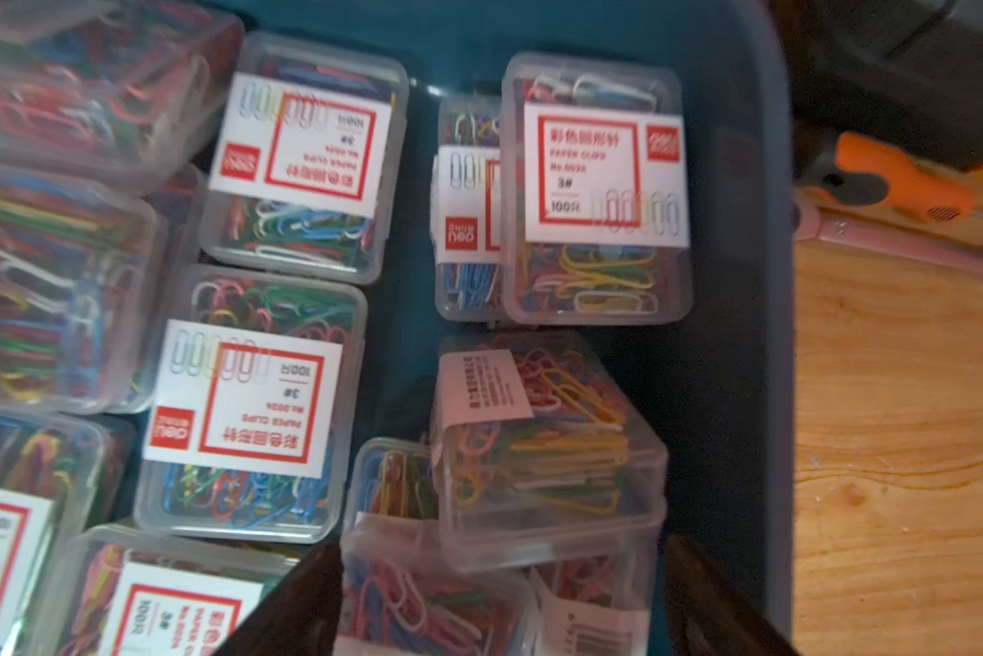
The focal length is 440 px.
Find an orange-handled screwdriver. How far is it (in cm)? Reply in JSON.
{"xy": [851, 167], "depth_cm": 16.7}
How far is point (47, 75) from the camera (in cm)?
11.3
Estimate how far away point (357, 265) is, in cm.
13.9
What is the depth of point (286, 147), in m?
0.136
